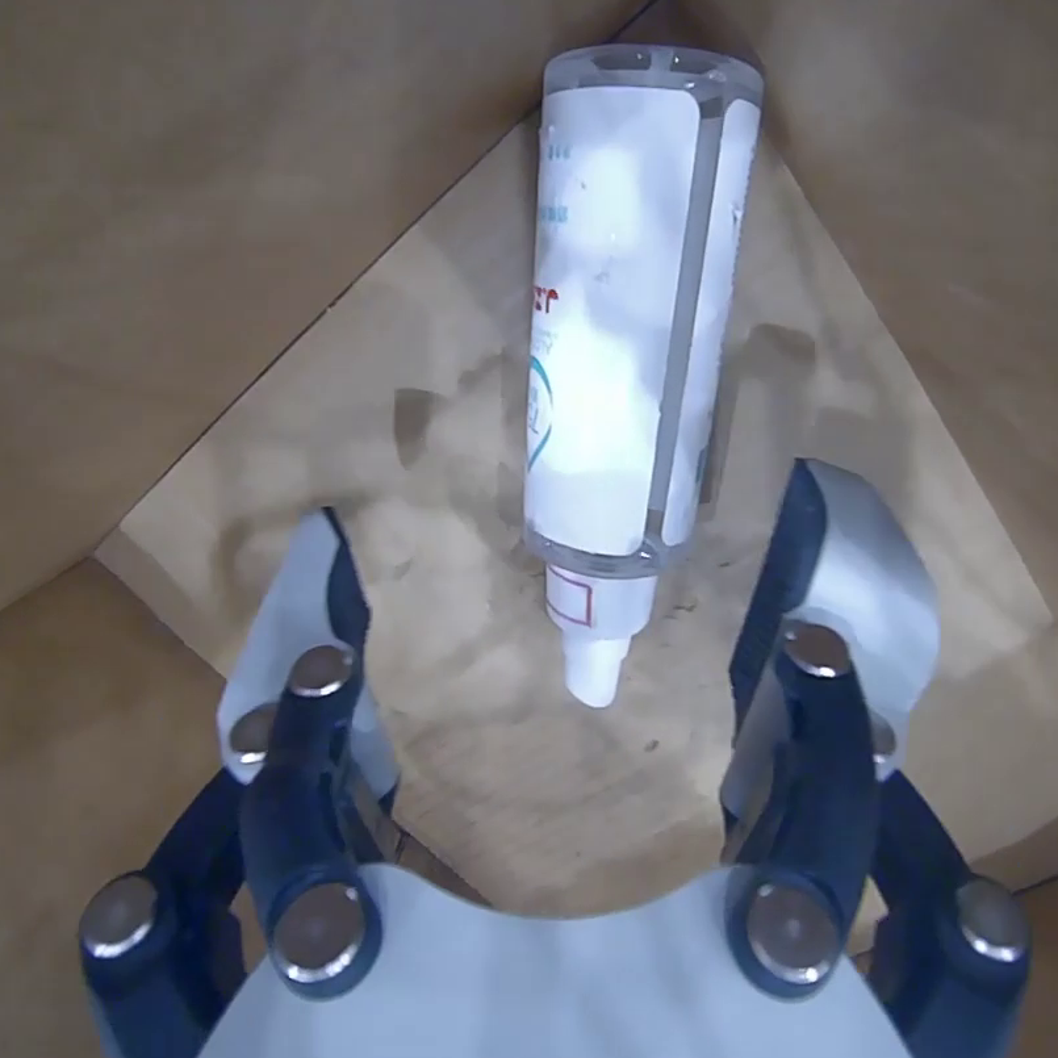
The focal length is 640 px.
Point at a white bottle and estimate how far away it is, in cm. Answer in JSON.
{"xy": [648, 137], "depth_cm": 10.5}
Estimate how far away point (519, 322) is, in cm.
15.6
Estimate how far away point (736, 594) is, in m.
0.178
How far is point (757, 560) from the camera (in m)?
0.173
